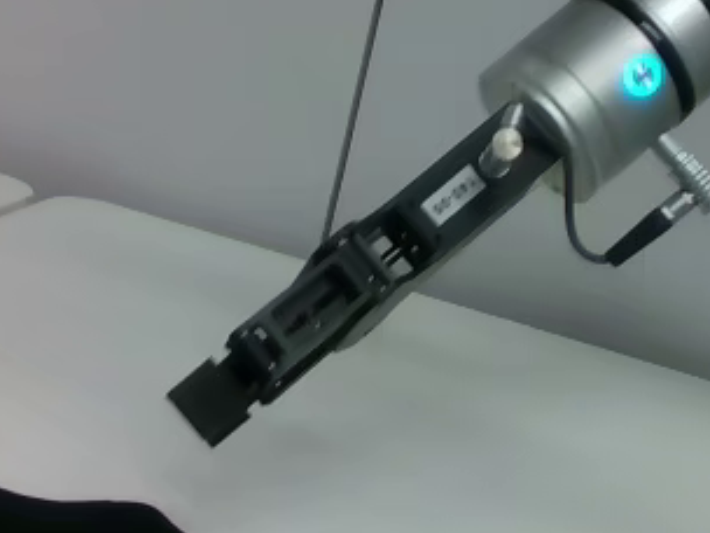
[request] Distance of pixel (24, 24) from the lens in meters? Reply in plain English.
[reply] Pixel (24, 24) sits 0.870 meters from the camera.
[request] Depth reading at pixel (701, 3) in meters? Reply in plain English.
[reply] As far as I can tell, pixel (701, 3) is 0.466 meters from the camera.
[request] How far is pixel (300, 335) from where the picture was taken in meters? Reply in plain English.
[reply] The camera sees pixel (300, 335) at a depth of 0.449 meters.
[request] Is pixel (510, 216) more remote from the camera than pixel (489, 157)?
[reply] Yes
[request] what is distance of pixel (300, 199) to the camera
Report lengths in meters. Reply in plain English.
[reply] The camera depth at pixel (300, 199) is 0.855 meters.
